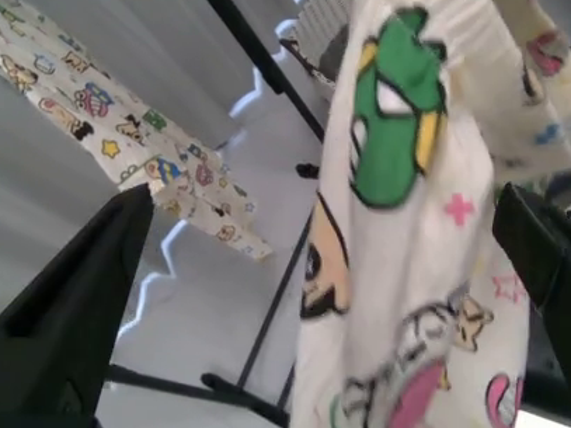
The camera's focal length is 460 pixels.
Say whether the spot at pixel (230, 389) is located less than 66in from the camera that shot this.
Yes.

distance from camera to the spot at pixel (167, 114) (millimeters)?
Its depth is about 1536mm.

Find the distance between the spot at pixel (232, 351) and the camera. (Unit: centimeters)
I'd say 134.0cm.

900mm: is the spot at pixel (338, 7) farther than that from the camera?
Yes.

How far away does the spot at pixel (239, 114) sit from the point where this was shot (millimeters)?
That's 1806mm.

